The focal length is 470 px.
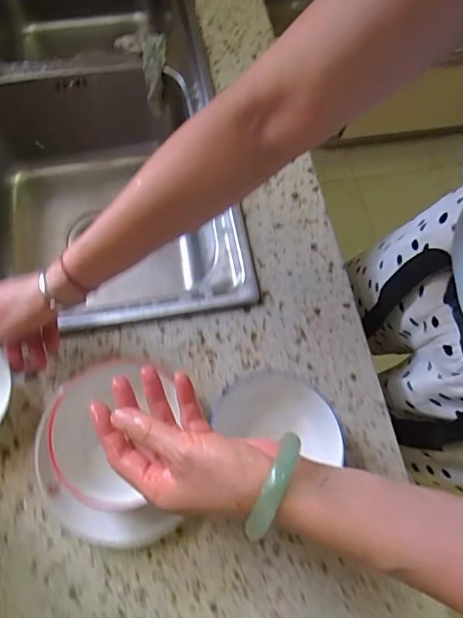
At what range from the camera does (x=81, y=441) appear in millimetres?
497

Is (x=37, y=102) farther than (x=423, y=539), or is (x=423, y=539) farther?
(x=37, y=102)

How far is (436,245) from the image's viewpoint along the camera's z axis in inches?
19.19

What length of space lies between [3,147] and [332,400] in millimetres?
621

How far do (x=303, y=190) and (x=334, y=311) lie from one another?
164 mm

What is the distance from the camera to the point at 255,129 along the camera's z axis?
0.342 metres

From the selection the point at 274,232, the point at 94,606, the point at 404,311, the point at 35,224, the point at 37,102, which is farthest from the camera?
the point at 35,224

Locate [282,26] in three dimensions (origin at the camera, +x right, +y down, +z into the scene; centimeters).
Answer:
(11.9, -66.7, 107.9)

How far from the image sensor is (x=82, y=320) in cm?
53.5

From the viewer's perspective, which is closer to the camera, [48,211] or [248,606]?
[248,606]

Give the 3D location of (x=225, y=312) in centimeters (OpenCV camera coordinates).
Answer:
(-0.9, 0.2, 55.4)

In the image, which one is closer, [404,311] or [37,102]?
[404,311]

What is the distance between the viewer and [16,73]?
625mm

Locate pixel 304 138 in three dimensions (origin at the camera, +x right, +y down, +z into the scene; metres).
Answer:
(0.053, -0.126, 0.344)

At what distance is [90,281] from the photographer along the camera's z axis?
1.348 feet

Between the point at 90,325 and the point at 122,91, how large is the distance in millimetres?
389

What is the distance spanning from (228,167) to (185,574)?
0.386m

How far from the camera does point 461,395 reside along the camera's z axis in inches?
18.29

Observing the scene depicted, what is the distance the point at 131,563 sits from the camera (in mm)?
475

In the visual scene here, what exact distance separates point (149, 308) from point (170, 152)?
8.86 inches

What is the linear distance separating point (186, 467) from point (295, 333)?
0.283 m

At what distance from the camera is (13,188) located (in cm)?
76.9

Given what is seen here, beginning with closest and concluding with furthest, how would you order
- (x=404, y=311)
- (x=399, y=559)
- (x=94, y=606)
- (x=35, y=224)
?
1. (x=399, y=559)
2. (x=94, y=606)
3. (x=404, y=311)
4. (x=35, y=224)
